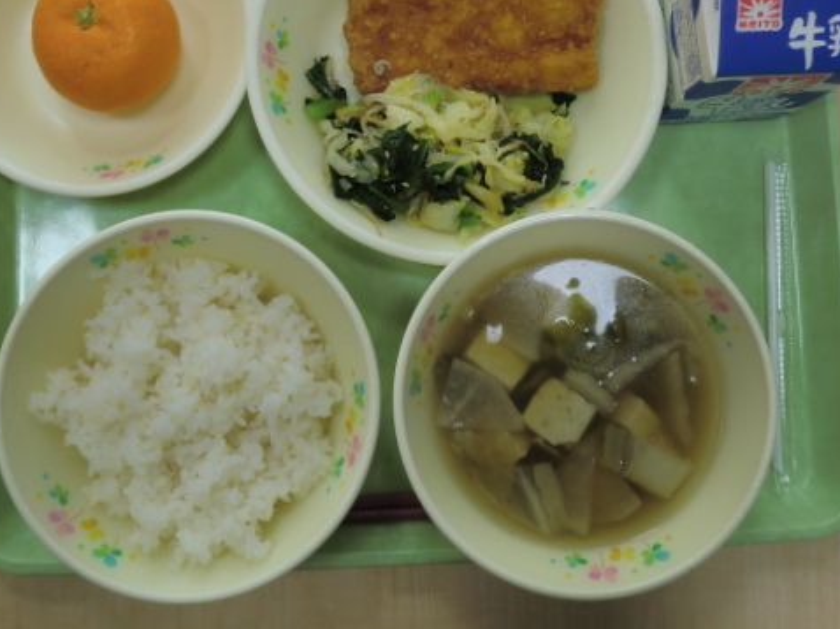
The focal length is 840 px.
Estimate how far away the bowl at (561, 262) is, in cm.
32.9
